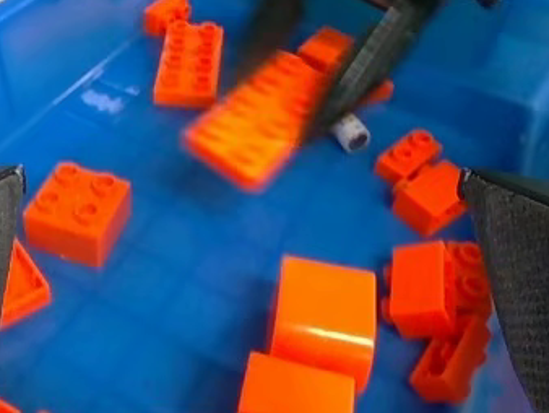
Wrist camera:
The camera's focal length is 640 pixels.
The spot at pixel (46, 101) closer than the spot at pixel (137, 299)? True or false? False.
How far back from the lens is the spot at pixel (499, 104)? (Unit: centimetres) 34.2 centimeters.
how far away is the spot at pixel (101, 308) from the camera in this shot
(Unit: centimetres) 22.3 centimeters.
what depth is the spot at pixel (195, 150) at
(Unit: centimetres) 24.6 centimeters.
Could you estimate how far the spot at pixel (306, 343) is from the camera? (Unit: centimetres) 19.9 centimeters.
